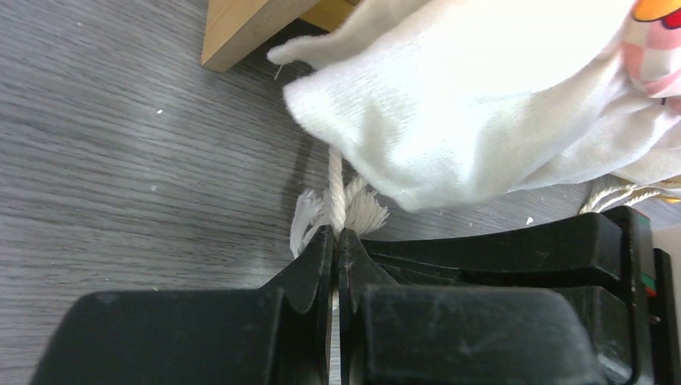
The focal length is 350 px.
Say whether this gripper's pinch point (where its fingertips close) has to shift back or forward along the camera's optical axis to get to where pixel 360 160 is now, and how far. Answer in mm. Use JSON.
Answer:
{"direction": "back", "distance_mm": 58}

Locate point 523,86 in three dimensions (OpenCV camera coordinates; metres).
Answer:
(0.043, -0.026, 0.081)

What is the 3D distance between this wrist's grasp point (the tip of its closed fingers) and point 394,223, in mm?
69

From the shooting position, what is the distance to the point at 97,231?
12.6 cm

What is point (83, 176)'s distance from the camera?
0.123m

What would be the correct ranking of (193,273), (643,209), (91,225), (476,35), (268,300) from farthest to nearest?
(643,209), (193,273), (91,225), (476,35), (268,300)

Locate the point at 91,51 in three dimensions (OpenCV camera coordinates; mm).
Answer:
(-88, -51, 122)

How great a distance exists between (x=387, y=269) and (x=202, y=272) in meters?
0.079

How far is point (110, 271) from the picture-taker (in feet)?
0.424

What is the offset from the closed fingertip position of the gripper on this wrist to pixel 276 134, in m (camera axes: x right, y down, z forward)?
(-0.027, -0.046, 0.014)

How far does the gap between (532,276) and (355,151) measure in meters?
0.075

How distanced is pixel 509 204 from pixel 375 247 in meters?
0.177

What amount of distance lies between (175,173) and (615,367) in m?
0.155

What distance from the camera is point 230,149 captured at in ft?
0.497

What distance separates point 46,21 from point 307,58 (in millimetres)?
91

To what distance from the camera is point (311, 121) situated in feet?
0.239

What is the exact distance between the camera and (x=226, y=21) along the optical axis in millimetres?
117

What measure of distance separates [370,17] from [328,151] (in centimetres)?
9.4

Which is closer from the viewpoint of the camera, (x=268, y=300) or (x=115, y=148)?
(x=268, y=300)

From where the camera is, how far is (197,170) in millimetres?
144

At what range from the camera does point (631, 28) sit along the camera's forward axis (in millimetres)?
88

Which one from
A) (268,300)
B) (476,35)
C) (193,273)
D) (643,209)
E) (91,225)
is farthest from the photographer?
(643,209)

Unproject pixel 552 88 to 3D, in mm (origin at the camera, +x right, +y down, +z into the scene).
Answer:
(65, -32, 105)

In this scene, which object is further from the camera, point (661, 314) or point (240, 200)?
point (240, 200)

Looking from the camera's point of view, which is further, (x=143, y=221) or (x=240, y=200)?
(x=240, y=200)

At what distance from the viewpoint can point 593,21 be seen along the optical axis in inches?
2.95

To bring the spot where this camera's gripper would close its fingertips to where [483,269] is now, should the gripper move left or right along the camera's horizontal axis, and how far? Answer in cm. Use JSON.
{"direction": "right", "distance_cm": 5.4}
